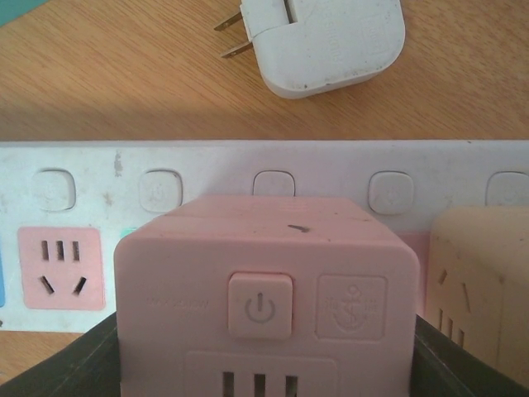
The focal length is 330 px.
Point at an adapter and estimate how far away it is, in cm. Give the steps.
Pixel: (316, 45)
Opposite edges: (230, 49), (401, 49)
Span in pixels = 401 - 230 = 171 px
Actual span ≈ 6.8 cm
Depth = focal length · actual span / span in pixels = 330 · 6.8 / 171 = 13.1 cm
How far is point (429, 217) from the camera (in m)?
0.117
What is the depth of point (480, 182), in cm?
11.5
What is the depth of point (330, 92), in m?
0.141
